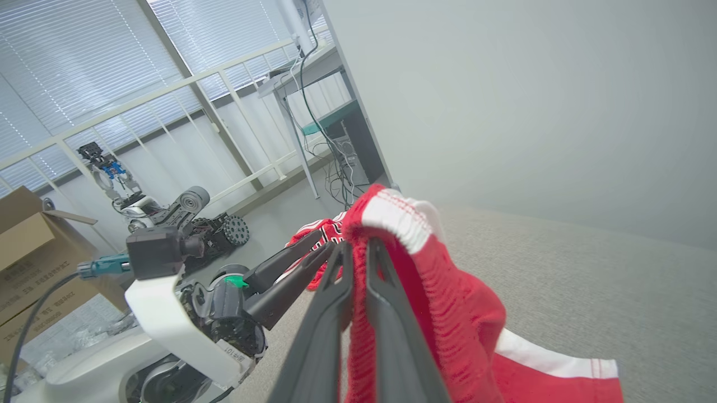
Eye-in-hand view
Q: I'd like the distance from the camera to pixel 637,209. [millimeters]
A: 510
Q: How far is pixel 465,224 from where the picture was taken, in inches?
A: 18.6
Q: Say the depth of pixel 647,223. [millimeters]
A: 509
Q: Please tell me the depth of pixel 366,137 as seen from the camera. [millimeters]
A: 1598
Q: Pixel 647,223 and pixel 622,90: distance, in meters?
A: 0.264
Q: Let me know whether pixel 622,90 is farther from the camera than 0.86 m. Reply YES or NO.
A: NO
